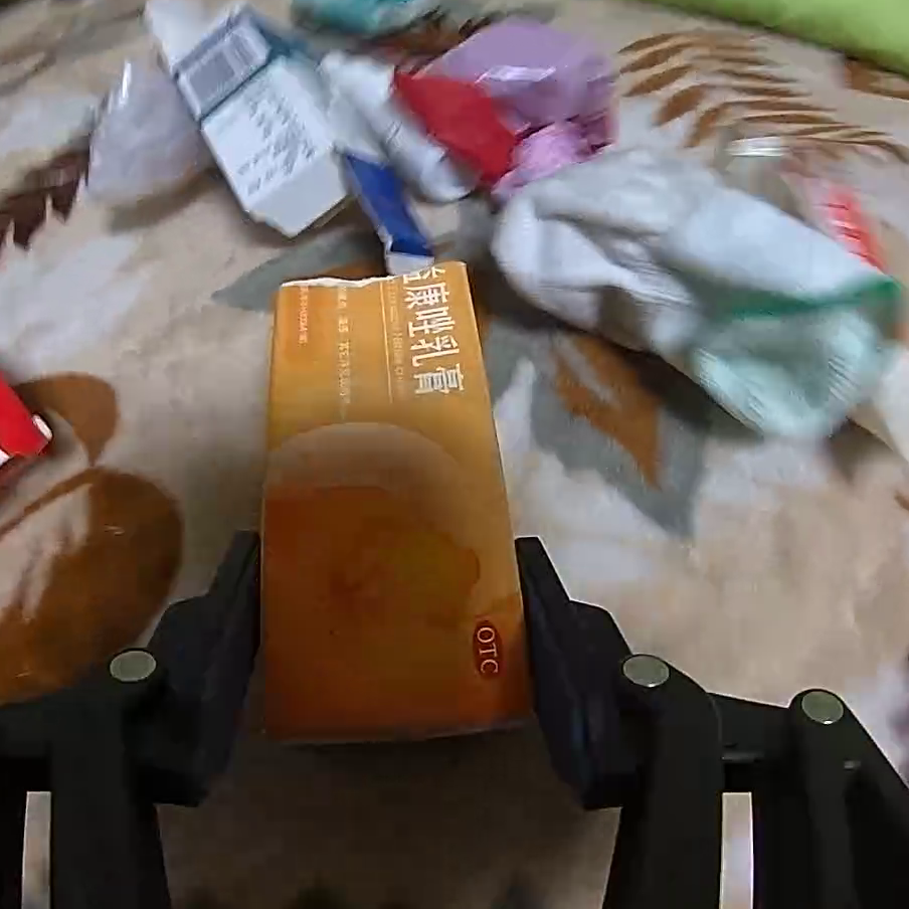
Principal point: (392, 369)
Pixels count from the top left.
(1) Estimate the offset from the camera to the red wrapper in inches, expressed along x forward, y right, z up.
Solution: (7.1, 0.9, 3.4)
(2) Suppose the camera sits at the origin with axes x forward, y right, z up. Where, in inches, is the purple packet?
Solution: (6.8, 1.7, 4.0)
